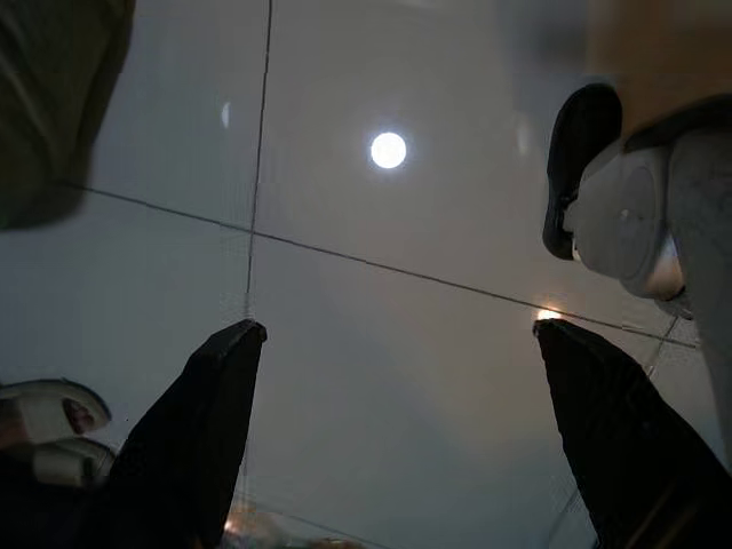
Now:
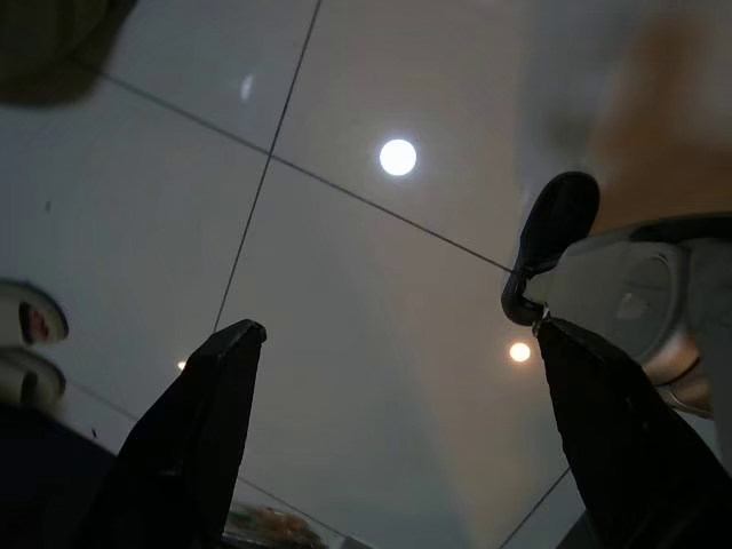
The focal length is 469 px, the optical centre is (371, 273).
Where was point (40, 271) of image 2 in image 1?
[73, 368]
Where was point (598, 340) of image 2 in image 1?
on the gripper
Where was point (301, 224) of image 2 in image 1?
[294, 290]
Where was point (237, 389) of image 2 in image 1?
on the gripper
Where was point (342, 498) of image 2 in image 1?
[388, 520]
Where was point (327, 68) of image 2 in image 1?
[285, 147]
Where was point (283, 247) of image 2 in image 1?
[283, 313]
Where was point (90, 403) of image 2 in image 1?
hidden
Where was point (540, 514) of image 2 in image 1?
hidden
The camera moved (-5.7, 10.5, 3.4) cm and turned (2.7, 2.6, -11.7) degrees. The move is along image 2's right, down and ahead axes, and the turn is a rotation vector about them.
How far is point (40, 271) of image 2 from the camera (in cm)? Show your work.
Match in image 1: (73, 368)
Lens distortion: small
Without the rotation = (73, 368) rotated by (-2.7, -2.6, 11.7) degrees = (24, 327)
Disparity in y = 327 - 271 = 56 px
Pixels from centre = 327 - 273 = 54 px
Depth = (focal length * move down - pixels from centre * move ahead) / disparity = (469 * 10.5 - 54 * 3.4) / 56 = (4924.5 - 183.6) / 56 = 4740.9 / 56 = 84.7 cm
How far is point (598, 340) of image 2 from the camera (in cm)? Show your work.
Match in image 1: it moves with the camera, so can't triangulate
Depth by eye ≈ 9.6 cm
